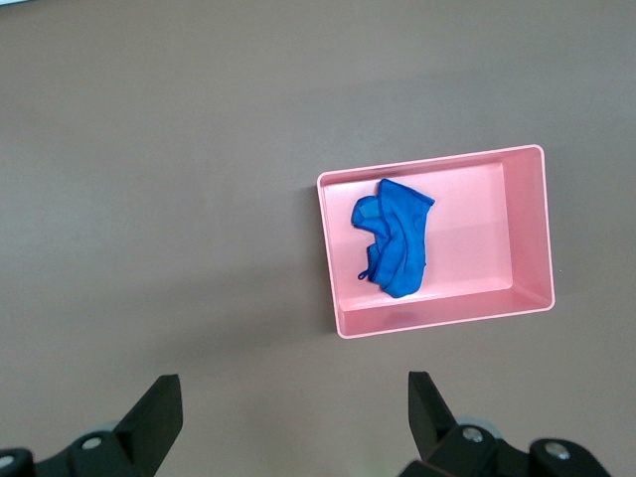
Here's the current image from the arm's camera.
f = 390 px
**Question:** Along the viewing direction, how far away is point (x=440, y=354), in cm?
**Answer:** 67.0

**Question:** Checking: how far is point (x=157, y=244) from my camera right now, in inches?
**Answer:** 25.4

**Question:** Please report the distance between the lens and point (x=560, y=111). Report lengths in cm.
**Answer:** 62.3

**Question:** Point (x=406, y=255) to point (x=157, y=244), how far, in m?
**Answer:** 0.414

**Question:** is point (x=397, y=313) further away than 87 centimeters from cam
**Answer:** No.

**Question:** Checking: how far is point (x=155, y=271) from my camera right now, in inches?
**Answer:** 25.6

